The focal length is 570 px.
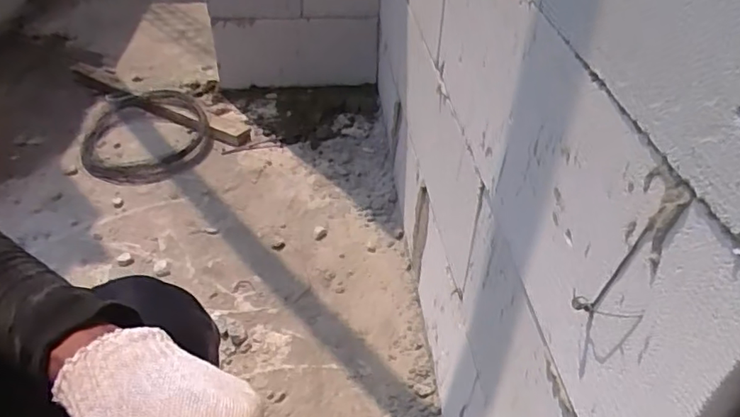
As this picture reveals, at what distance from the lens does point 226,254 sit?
1079mm

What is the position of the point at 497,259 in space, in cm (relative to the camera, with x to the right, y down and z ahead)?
(12.5, 5.0, 55.2)

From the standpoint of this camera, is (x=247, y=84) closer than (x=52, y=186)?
No

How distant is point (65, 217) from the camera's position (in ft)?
3.680

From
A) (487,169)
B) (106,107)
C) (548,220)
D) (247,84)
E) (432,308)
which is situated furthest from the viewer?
(247,84)

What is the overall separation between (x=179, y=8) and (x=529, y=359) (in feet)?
5.520

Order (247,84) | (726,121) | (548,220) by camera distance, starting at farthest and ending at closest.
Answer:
(247,84)
(548,220)
(726,121)

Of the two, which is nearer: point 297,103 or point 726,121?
point 726,121

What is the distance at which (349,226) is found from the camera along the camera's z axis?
115.2 centimetres

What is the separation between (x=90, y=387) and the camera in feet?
1.007

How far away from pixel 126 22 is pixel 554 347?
5.694 ft

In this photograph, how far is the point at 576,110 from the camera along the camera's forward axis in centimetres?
37.3

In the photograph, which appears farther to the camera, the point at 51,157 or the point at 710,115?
the point at 51,157

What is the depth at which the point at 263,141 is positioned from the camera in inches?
52.61

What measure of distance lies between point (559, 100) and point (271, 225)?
0.810m

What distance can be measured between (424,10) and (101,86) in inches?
36.59

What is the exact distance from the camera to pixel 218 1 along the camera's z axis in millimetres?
1320

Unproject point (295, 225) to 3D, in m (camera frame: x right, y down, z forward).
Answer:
(-0.149, 0.035, 1.137)

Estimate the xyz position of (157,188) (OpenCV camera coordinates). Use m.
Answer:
(-0.445, -0.041, 1.186)

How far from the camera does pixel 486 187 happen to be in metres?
0.575

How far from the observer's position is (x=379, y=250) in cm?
110.4

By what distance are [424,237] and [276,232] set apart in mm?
335

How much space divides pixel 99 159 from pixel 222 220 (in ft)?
1.120
